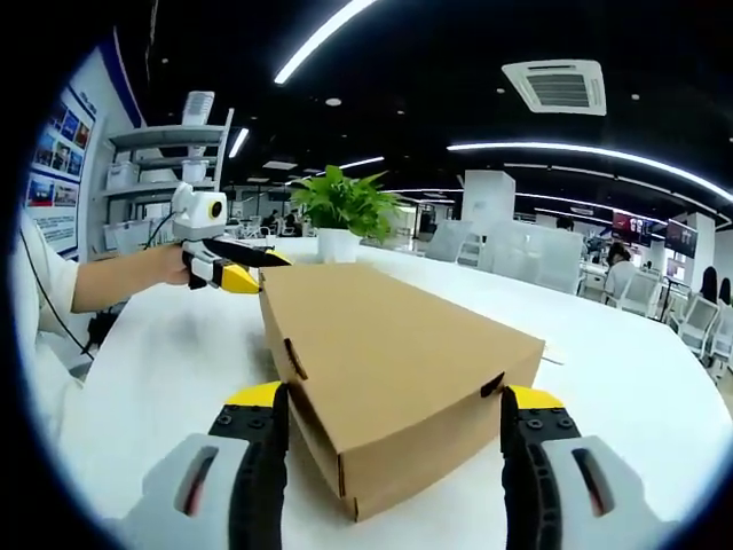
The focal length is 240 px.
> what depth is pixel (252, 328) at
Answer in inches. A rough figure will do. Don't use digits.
Thirteen inches
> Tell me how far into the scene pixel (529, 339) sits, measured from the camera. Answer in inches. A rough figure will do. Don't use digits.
Six inches
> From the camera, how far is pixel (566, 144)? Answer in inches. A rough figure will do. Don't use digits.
Ninety-six inches
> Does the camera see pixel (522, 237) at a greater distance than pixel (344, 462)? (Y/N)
Y
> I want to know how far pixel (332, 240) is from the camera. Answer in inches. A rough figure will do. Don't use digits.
Thirty inches
